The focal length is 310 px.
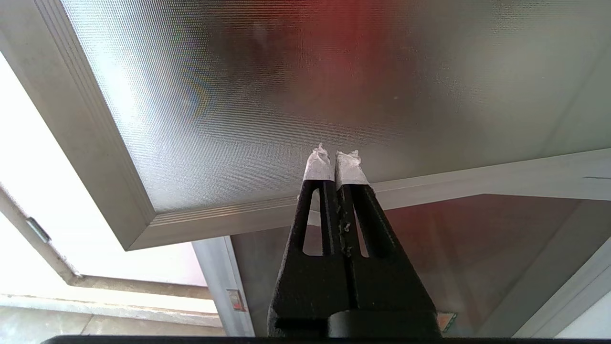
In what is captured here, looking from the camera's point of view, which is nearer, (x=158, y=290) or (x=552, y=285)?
(x=552, y=285)

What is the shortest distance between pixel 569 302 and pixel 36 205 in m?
1.240

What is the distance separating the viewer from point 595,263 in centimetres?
45.3

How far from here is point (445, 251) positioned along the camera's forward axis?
474 millimetres

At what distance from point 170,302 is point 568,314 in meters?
1.098

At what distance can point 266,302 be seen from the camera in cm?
63.3

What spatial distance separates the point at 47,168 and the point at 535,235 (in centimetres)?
101.6

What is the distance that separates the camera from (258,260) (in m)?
0.541

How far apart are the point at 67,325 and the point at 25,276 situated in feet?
0.787

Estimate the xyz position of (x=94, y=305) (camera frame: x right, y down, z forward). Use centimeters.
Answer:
(-78.2, 48.5, 113.1)

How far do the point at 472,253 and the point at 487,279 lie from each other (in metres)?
0.078

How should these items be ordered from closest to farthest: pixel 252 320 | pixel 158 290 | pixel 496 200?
1. pixel 496 200
2. pixel 252 320
3. pixel 158 290

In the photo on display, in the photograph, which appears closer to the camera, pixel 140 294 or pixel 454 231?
pixel 454 231

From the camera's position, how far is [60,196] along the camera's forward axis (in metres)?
0.817

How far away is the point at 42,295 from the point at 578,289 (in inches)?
61.86

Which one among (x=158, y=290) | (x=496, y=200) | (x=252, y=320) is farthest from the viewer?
(x=158, y=290)

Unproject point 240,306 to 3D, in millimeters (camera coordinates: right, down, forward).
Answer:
(-141, 281, 653)

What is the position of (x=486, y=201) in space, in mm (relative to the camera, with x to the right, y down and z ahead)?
(233, 37, 403)

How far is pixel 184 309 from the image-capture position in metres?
1.097

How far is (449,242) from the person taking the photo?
46.0 cm

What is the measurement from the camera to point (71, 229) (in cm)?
90.7

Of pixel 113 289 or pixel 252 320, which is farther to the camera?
pixel 113 289

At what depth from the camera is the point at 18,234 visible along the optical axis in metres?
0.902
